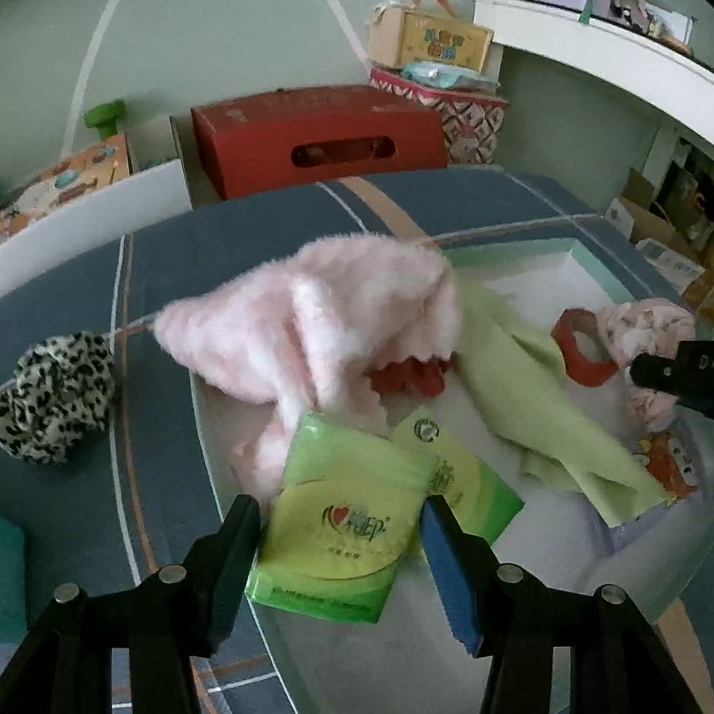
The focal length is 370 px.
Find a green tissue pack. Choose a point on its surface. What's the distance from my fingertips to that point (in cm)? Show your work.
Where the fingertips would meet: at (336, 506), depth ≈ 13.1 cm
Green tissue pack: at (343, 518), depth ≈ 11.0 cm
Forward = object depth - fingertip depth = 11.0 - 13.1 = -2.1 cm
Right of the fingertips ≈ 0.2 cm
Down from the fingertips ≈ -0.2 cm
Total distance = √(forward² + right² + down²) = √((-2.1)² + 0.2² + (-0.2)²) = 2.1 cm
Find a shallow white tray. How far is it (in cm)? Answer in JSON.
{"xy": [386, 700], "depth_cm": 11.5}
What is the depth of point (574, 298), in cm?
23.2
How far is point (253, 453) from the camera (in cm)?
15.2
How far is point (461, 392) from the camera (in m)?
0.18
